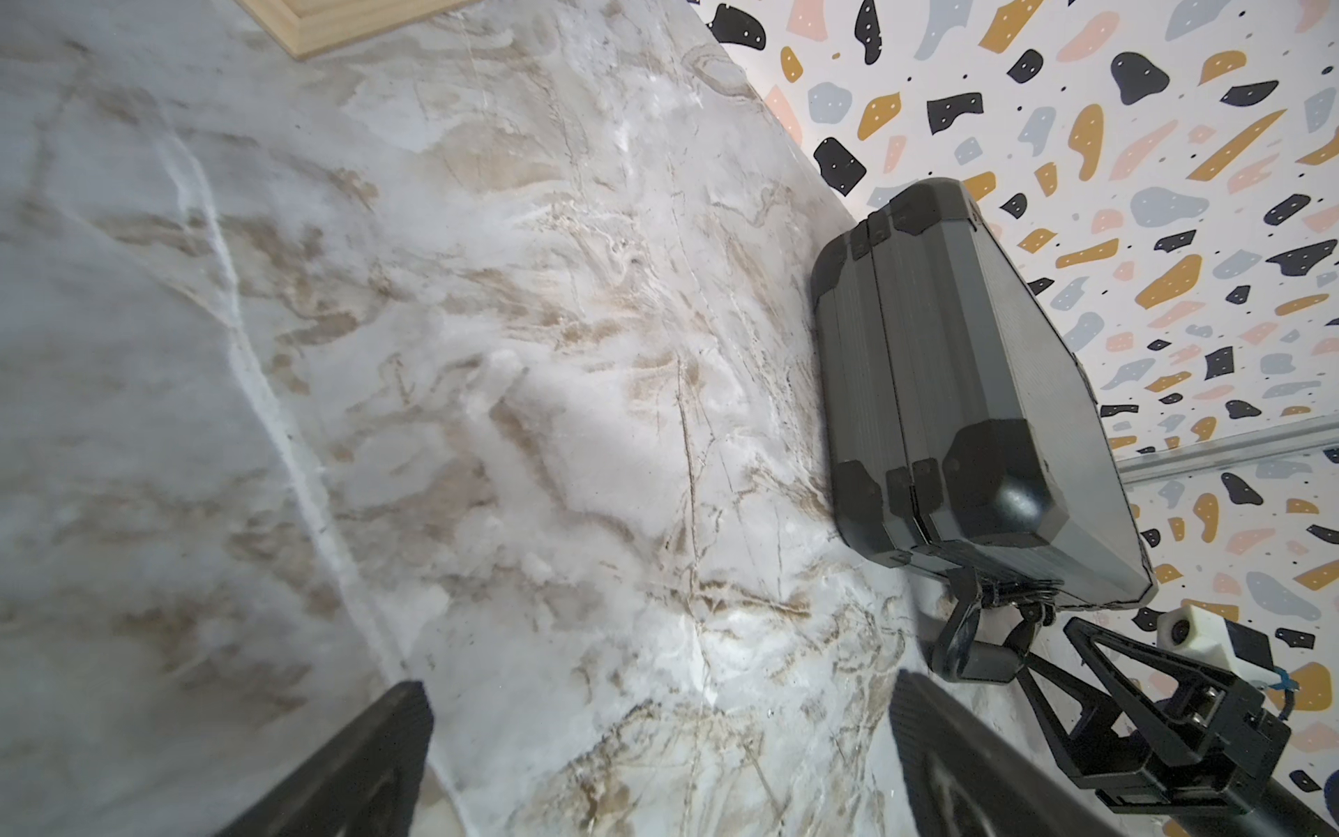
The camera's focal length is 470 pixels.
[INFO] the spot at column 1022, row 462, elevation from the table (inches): 3.9
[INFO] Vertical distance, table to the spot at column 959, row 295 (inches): 3.6
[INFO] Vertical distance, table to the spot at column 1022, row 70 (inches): 5.6
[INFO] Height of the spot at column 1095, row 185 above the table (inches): 6.1
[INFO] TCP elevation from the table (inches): 2.6
